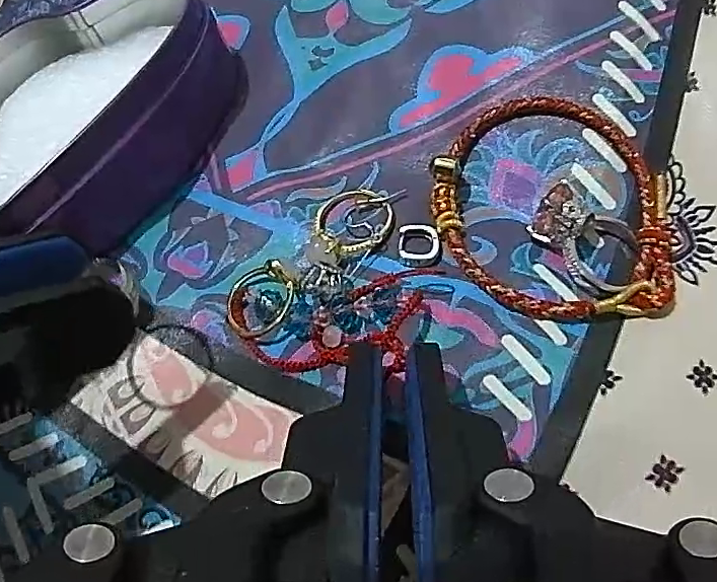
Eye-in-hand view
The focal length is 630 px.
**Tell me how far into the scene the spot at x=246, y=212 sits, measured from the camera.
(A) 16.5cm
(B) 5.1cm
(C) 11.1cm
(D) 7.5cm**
(A) 16.5cm

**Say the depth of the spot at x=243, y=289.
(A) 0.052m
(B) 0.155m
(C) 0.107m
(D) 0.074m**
(B) 0.155m

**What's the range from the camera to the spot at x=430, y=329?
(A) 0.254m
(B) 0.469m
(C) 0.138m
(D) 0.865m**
(C) 0.138m

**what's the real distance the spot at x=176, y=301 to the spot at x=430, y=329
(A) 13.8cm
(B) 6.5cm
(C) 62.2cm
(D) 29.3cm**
(B) 6.5cm

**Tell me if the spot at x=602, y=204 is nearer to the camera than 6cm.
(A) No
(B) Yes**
(A) No

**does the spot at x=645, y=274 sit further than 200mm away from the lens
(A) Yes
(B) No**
(B) No

